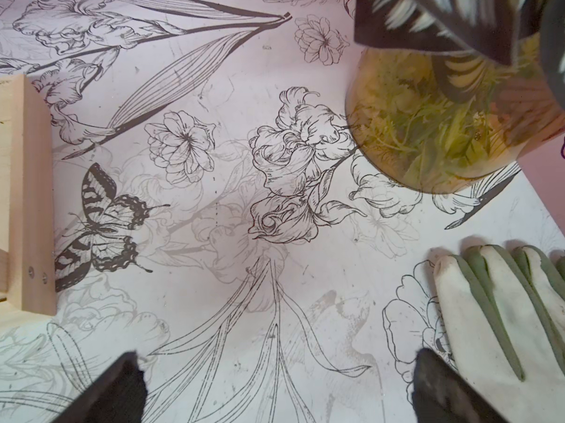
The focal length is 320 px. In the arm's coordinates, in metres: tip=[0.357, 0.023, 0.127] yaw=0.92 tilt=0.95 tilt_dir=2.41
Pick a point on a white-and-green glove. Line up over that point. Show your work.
White-and-green glove: at (518, 327)
Where the gripper would land: (255, 369)
Offset right in the image ≈ 0.184 m
Offset up in the image ≈ 0.026 m
Image right, in the arm's axes = (cos(yaw), sin(yaw)) = (cos(0.92), sin(0.92)) = (0.606, 0.796)
Image up, in the arm's axes = (-sin(yaw), cos(yaw)) = (-0.796, 0.606)
Move = offset right × image right + offset up × image up = 0.184 × (0.606, 0.796) + 0.026 × (-0.796, 0.606) = (0.091, 0.162) m
Target = tip + move = (0.357, 0.023) + (0.091, 0.162) = (0.448, 0.185) m
Length of the move = √(0.091² + 0.162²) = 0.186 m
Lined up to begin with (within 0.02 m)? 0.186 ≥ 0.02, so no
